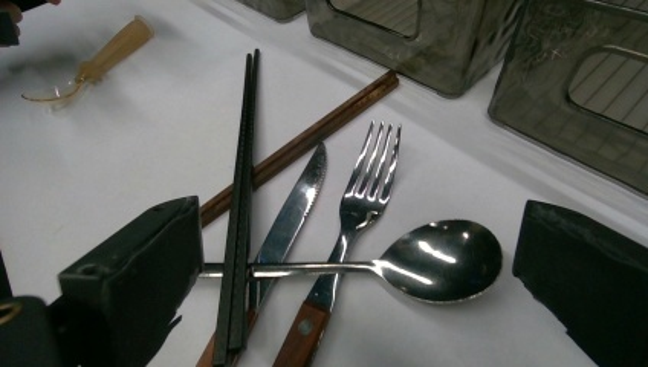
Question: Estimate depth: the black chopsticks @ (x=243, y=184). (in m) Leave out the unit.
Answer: 0.187

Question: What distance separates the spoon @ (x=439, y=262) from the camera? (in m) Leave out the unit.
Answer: 0.138

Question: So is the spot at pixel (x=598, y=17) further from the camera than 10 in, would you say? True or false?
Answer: False.

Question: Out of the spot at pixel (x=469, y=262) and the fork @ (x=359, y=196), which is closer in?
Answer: spot at pixel (x=469, y=262)

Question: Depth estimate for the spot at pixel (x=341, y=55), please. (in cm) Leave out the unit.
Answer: 26.5

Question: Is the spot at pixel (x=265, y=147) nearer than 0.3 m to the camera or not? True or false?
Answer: True.

